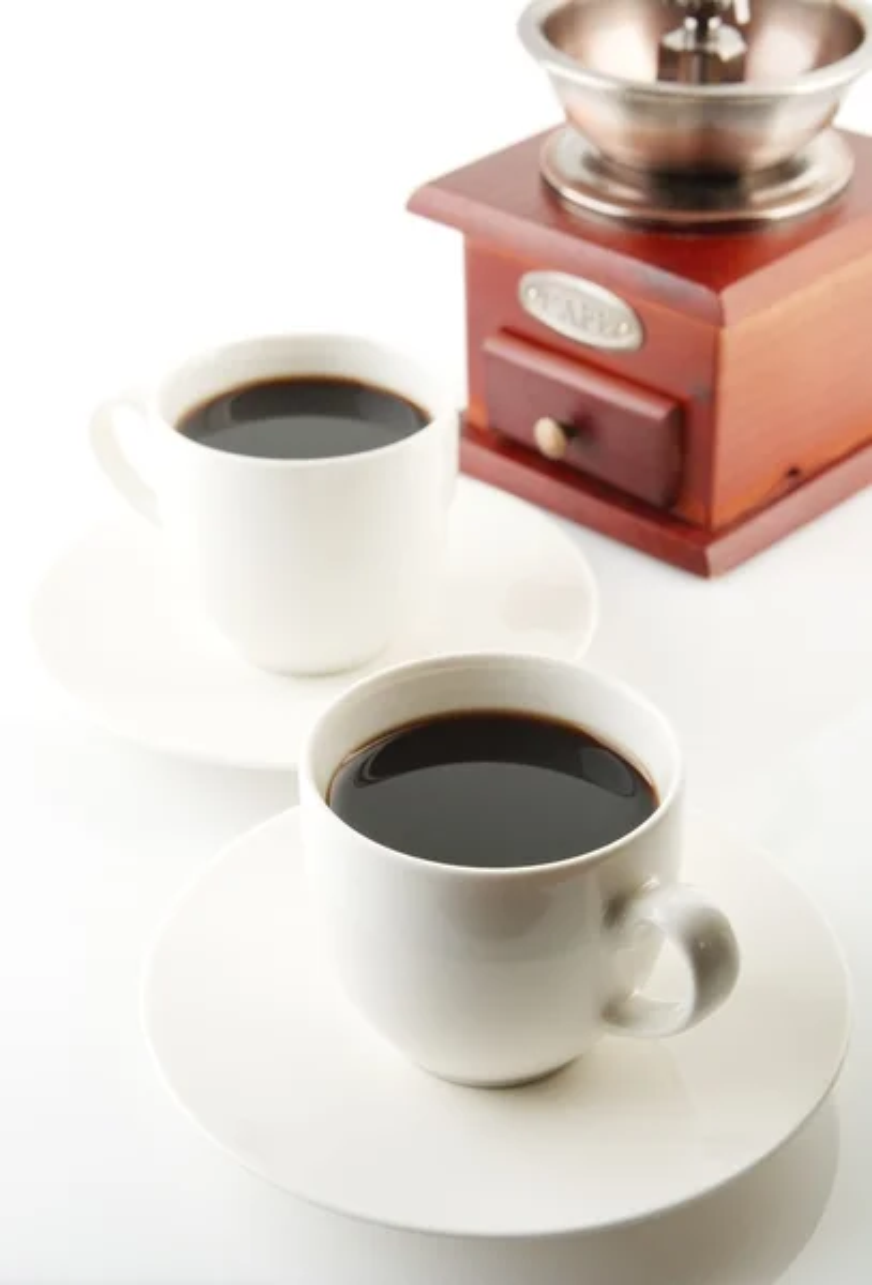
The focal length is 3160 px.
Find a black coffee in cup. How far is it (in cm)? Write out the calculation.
Pixel: (491, 789)
Edge pixels: (333, 789), (654, 793)
Size in pixels = √((654 - 333)² + (793 - 789)²) = 321 px
True size ≈ 6.6 cm
Distance from the camera = focal length · true size / size in pixels = 3160 · 6.6 / 321 = 65.0 cm
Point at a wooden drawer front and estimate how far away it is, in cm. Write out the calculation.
Pixel: (585, 416)
Edge pixels: (485, 360), (680, 472)
Size in pixels = √((680 - 485)² + (472 - 360)²) = 225 px
True size ≈ 6.2 cm
Distance from the camera = focal length · true size / size in pixels = 3160 · 6.2 / 225 = 87.1 cm
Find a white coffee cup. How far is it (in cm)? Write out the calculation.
Pixel: (510, 924)
Edge pixels: (343, 697), (635, 1035)
Size in pixels = √((635 - 343)² + (1035 - 697)²) = 447 px
True size ≈ 8.8 cm
Distance from the camera = focal length · true size / size in pixels = 3160 · 8.8 / 447 = 62.2 cm
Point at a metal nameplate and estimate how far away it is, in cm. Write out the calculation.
Pixel: (581, 311)
Edge pixels: (521, 283), (643, 341)
Size in pixels = √((643 - 521)² + (341 - 283)²) = 135 px
True size ≈ 3.7 cm
Distance from the camera = focal length · true size / size in pixels = 3160 · 3.7 / 135 = 86.6 cm
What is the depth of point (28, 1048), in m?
0.69
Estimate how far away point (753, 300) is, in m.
0.82
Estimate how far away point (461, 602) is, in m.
0.82
